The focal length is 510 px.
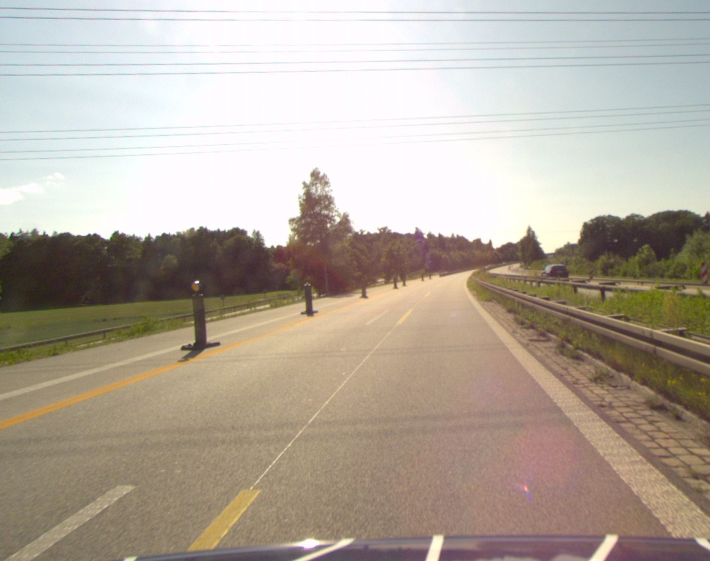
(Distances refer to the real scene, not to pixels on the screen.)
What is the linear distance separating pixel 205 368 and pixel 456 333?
246 inches

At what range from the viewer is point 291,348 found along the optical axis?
1221 centimetres

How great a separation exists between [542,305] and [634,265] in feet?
128

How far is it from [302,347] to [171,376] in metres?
3.46

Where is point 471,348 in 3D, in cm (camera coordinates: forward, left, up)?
(1070, -259, -145)

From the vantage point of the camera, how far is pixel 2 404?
323 inches

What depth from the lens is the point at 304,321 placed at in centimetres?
1892

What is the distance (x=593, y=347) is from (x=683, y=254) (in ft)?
138

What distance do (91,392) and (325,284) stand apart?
50640mm

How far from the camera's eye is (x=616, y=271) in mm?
52296

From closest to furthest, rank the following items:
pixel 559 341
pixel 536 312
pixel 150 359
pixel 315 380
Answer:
pixel 315 380, pixel 559 341, pixel 150 359, pixel 536 312

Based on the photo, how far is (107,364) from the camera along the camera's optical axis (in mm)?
11424

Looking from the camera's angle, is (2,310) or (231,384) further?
(2,310)

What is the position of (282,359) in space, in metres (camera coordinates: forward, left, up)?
(10.78, 1.33, -1.60)

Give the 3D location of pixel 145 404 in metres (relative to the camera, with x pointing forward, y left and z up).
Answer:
(7.57, 2.73, -1.68)

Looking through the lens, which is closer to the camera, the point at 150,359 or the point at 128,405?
the point at 128,405

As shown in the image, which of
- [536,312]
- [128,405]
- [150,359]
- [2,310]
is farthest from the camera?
[2,310]

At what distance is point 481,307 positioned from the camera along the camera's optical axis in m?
21.8

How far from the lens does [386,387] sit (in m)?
7.54

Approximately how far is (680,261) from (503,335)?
32091 millimetres

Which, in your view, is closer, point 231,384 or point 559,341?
point 231,384

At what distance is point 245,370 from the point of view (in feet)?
31.6

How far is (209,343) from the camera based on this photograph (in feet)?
46.3
